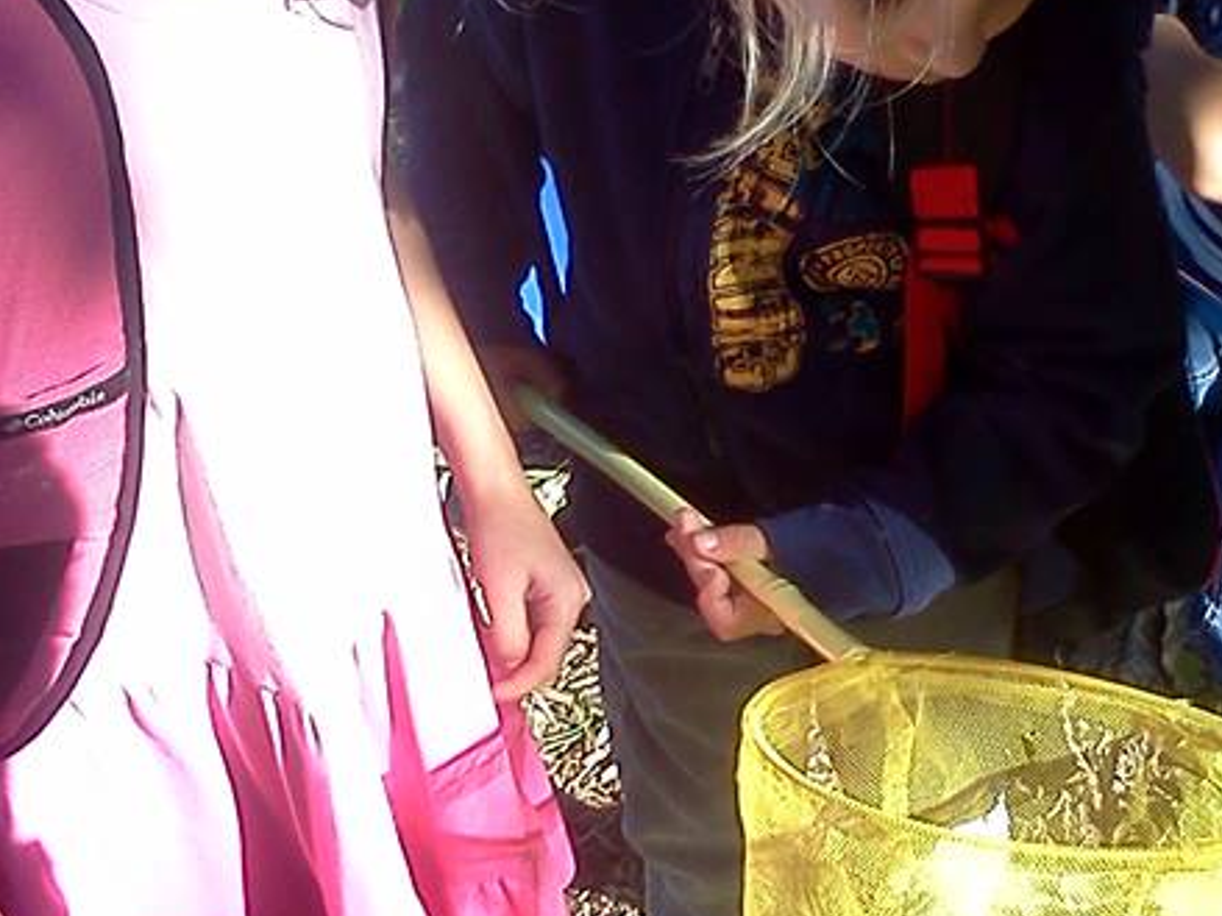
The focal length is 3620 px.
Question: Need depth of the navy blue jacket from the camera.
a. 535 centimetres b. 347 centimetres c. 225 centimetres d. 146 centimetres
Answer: d. 146 centimetres

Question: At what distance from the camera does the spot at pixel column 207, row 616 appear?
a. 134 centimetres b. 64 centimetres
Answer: a. 134 centimetres

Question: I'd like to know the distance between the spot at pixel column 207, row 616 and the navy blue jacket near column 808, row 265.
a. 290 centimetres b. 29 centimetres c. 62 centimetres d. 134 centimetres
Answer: b. 29 centimetres

